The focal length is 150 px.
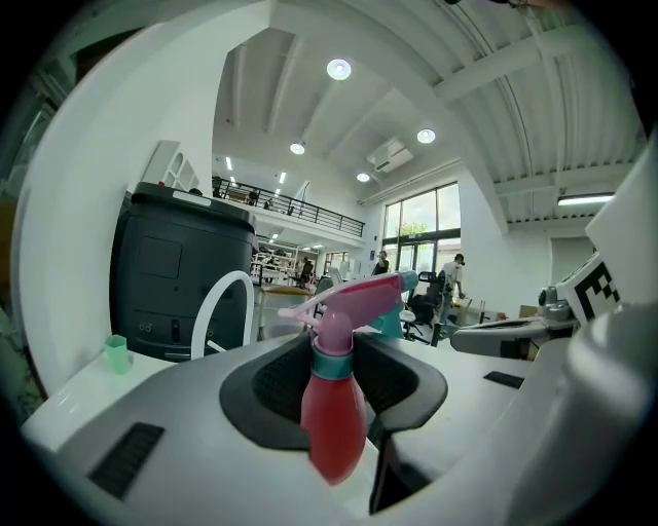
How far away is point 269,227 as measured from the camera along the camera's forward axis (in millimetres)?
5796

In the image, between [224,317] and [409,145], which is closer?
[224,317]

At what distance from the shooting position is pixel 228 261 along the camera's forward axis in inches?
21.00

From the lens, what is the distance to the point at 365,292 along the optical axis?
3.74 inches

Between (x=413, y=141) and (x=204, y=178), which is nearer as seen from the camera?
(x=204, y=178)

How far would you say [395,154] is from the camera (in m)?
4.397

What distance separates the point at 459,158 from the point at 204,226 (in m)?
5.803

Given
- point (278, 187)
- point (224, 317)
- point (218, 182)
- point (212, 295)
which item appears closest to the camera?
point (212, 295)

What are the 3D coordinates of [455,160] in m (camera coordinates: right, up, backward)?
(3.741, 2.935, -3.339)

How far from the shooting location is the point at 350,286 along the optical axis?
0.311 feet

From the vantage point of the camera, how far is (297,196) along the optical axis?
20.115ft

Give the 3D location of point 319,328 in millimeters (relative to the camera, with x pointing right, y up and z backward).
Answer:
(-6, -42, -91)

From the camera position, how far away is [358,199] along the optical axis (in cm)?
696.4

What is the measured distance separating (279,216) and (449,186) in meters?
6.101

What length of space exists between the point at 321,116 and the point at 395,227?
16.118ft

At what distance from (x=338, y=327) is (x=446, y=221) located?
224.36 inches

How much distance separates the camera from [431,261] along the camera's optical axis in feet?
15.200

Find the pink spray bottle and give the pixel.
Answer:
(334, 411)
